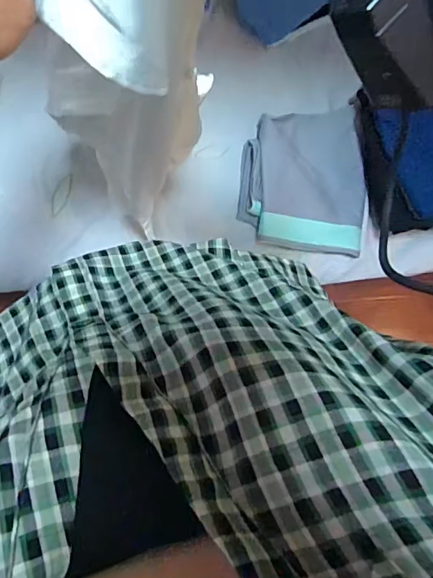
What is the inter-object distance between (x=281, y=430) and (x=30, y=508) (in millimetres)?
106

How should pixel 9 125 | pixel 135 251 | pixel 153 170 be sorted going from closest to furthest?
1. pixel 135 251
2. pixel 153 170
3. pixel 9 125

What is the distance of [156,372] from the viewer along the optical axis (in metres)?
0.23

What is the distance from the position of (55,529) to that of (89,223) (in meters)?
0.65

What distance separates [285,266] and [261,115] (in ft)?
1.79

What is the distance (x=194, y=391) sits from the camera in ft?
0.73

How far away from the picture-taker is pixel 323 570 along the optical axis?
166 millimetres

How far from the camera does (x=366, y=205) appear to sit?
0.89 metres

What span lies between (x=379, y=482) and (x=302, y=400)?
4.3cm

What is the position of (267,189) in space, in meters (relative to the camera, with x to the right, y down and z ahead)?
(0.093, -0.182, 0.833)

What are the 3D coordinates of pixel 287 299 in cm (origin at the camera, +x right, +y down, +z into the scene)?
(4.5, 0.7, 28.9)

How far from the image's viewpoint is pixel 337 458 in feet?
0.60

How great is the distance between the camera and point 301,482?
185 millimetres

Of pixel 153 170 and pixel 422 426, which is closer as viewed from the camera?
pixel 422 426

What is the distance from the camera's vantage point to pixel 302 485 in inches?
7.27

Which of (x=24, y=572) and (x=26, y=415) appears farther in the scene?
(x=26, y=415)

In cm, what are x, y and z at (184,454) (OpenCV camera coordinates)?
(-1.4, 7.0, 19.3)

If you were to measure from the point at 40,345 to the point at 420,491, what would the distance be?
0.24 metres

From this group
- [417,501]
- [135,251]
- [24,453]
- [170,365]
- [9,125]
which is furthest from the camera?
[9,125]

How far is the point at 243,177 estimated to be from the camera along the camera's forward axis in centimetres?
85.9

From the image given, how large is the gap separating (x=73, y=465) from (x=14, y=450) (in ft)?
0.08

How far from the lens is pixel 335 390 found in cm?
20.0

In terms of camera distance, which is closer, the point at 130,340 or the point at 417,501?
the point at 417,501
